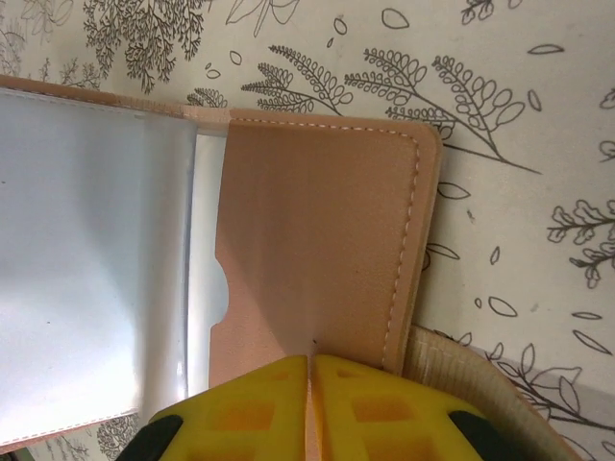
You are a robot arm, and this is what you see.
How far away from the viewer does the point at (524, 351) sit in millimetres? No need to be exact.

68 mm

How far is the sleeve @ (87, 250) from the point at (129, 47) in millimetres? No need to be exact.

81 mm

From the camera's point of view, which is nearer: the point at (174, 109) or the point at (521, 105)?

the point at (521, 105)

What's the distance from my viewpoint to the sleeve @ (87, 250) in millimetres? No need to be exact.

103 mm

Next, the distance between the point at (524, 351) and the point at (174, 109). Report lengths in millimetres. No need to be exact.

106 mm

